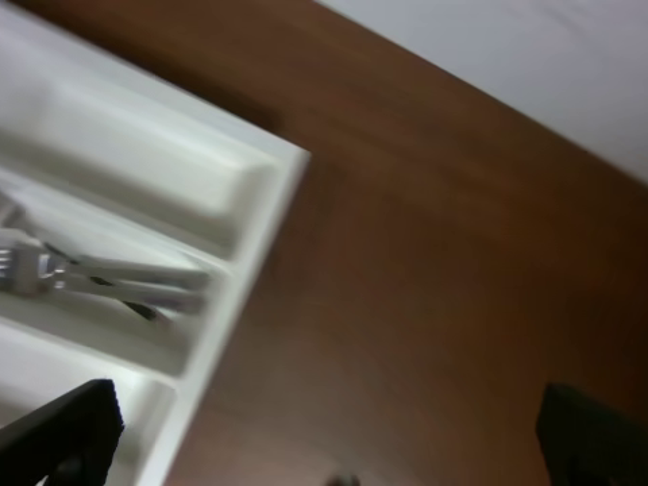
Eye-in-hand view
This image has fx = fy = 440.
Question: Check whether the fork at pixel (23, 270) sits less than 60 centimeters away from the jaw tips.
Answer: yes

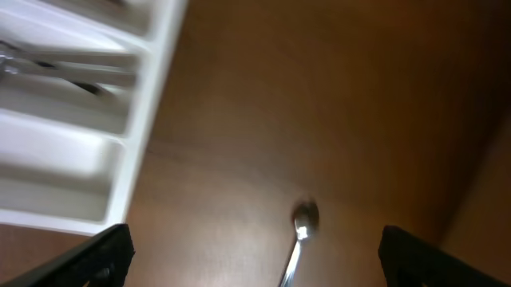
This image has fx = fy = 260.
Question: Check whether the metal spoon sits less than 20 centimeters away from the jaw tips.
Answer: no

